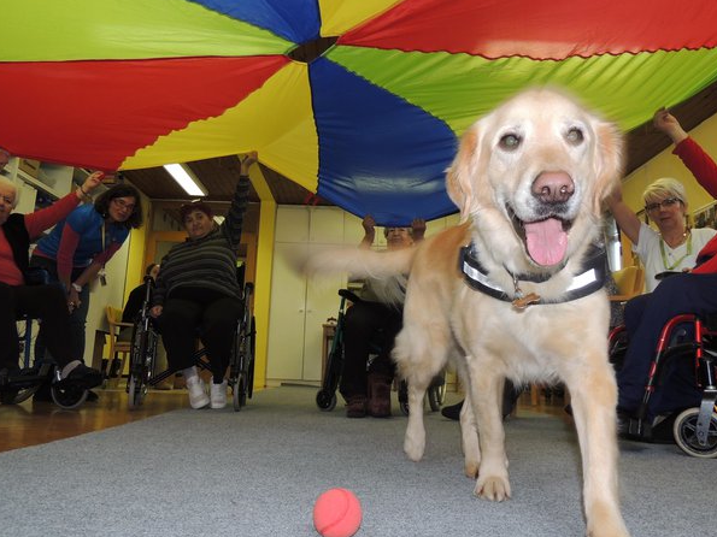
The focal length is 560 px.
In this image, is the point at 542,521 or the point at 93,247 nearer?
the point at 542,521

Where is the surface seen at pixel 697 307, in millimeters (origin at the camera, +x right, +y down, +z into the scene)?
(1490, 172, 2430)

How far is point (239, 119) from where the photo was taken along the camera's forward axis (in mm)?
3446

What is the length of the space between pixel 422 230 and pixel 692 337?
186 centimetres

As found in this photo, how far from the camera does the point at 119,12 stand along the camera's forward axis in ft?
8.04

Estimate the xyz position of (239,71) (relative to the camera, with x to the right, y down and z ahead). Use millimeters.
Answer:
(-627, -1037, 2925)

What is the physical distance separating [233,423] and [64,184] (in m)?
5.06

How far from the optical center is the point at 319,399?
440cm

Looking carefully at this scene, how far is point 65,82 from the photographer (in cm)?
289

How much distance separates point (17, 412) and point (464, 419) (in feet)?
9.38

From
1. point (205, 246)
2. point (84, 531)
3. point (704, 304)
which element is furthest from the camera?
point (205, 246)

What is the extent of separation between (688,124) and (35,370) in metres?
7.63

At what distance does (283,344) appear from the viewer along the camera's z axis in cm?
1032

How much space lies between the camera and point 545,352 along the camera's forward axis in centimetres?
149

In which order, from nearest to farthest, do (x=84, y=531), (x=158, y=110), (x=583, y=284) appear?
(x=84, y=531), (x=583, y=284), (x=158, y=110)

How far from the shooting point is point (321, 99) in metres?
3.28

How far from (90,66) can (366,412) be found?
2.69m

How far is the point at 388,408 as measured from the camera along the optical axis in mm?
3905

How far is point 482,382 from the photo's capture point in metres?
1.72

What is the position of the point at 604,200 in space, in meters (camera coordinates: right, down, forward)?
(0.75, -0.21, 1.68)

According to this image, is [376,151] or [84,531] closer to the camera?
[84,531]

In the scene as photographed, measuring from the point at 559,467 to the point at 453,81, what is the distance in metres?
2.02

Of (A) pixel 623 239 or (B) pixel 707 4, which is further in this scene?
(A) pixel 623 239
